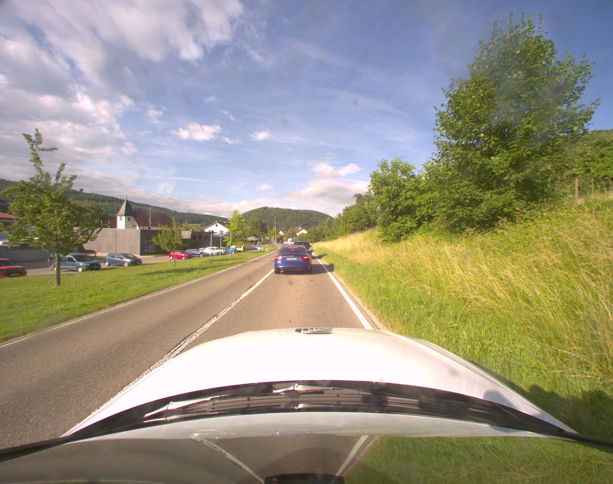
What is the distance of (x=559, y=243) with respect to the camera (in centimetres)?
582

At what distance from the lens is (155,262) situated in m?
33.4

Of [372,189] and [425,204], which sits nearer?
[425,204]

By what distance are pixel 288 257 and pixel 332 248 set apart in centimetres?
1997

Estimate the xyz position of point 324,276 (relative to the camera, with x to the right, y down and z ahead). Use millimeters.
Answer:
(623, 1555, 10108)

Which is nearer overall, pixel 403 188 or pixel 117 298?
pixel 117 298

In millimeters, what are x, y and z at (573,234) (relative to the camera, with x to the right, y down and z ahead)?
(5795, -137, 5066)

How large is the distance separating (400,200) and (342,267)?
6620 mm

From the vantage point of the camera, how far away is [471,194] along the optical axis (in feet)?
29.2

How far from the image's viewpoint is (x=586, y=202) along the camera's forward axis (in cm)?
654

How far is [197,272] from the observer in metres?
13.1

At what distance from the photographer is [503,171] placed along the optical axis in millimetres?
7834

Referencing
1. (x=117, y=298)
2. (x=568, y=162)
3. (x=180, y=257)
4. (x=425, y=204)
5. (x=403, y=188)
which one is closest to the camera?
(x=117, y=298)

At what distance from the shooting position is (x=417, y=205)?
587 inches

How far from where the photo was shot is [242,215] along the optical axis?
133 feet

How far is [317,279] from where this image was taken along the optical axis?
9.39 meters

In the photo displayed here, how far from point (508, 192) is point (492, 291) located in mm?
6316

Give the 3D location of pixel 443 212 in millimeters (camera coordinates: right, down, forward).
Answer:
(5595, -1165, 9659)

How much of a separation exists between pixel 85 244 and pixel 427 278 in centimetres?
1640

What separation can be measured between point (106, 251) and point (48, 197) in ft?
143

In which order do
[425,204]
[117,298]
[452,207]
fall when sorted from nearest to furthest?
1. [117,298]
2. [452,207]
3. [425,204]

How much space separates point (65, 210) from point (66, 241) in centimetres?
162

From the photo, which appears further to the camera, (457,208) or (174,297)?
(457,208)
